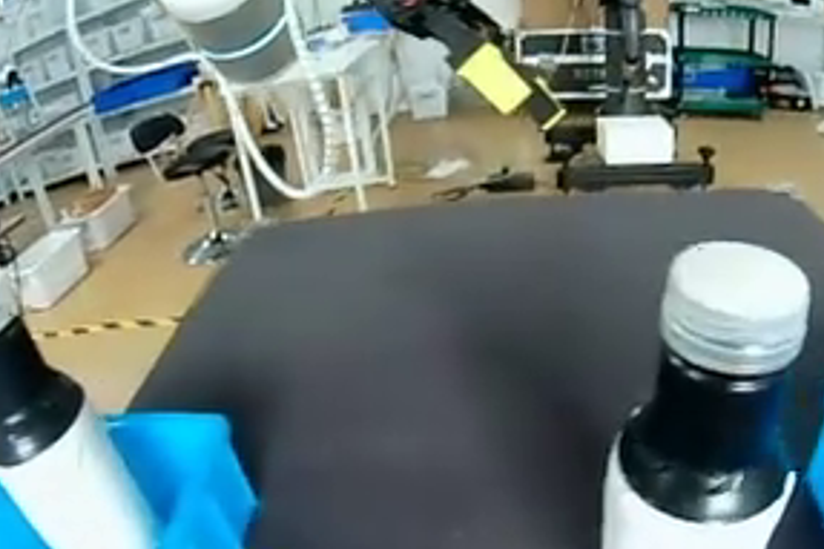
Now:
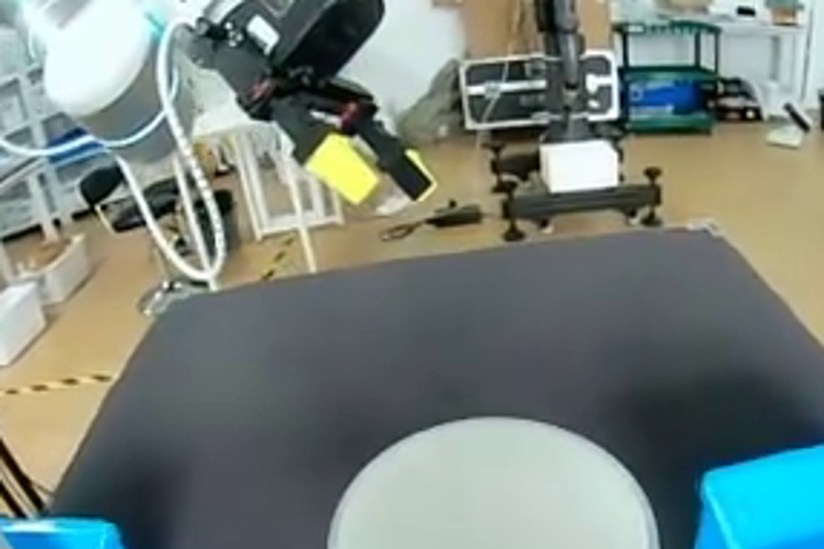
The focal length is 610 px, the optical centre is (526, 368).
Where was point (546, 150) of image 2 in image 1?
[603, 123]
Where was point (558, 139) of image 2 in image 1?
[615, 112]
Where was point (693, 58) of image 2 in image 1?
[747, 44]
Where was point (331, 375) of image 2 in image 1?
[433, 298]
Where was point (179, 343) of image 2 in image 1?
[265, 265]
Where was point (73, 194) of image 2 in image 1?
[120, 143]
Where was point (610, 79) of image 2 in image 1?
[664, 58]
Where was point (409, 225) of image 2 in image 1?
[462, 189]
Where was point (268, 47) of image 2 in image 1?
out of view
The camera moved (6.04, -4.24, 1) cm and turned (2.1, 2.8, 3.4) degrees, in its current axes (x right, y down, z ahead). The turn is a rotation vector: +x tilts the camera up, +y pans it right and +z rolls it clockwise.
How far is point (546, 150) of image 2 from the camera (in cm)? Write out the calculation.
Match in image 1: (603, 123)
Lens distortion: too large to triangulate
Depth ≈ 238.6 cm
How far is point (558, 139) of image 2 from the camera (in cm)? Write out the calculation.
Match in image 1: (615, 112)
Lens distortion: too large to triangulate
Depth ≈ 246.1 cm
